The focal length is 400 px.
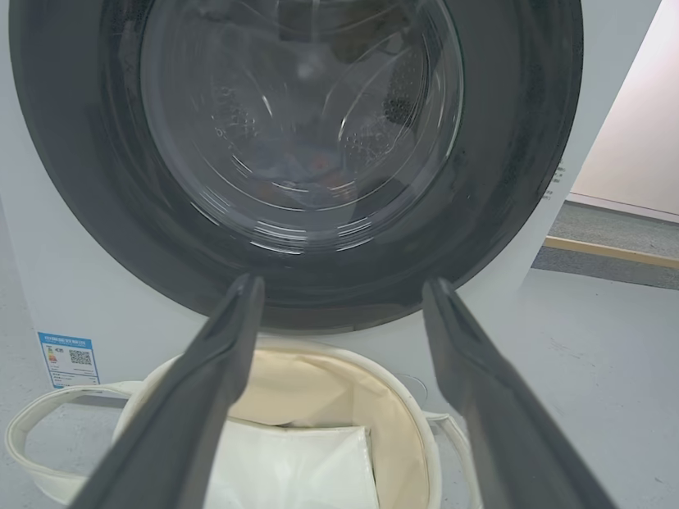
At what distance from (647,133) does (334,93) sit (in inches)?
58.41

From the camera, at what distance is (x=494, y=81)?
0.35m

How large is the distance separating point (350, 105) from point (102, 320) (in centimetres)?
41.0

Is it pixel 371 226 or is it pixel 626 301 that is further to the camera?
pixel 626 301

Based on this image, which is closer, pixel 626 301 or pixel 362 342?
pixel 362 342

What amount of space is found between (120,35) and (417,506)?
503 millimetres

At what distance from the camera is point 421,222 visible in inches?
17.07

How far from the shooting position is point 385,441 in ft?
1.63

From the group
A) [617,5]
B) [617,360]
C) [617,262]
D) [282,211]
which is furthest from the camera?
[617,262]

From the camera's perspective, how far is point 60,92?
343mm

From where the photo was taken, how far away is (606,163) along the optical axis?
1.44m

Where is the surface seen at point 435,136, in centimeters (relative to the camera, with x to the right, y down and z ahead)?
(9.8, -12.1, 40.8)

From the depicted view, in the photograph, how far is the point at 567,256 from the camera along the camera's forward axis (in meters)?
1.24

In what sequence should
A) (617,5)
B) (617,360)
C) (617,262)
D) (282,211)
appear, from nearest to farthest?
(617,5) → (282,211) → (617,360) → (617,262)

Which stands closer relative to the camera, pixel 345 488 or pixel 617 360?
pixel 345 488

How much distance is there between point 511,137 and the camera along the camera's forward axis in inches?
14.56

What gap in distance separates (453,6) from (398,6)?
5.6 cm

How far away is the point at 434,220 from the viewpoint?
1.401 feet

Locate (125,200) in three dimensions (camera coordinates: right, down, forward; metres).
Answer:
(-0.210, -0.053, 0.401)

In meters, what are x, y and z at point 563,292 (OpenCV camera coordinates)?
(0.643, 0.109, 1.135)

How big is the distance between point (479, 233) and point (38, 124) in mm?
426

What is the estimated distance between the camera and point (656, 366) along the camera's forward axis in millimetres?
921

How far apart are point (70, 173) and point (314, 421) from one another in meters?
0.42
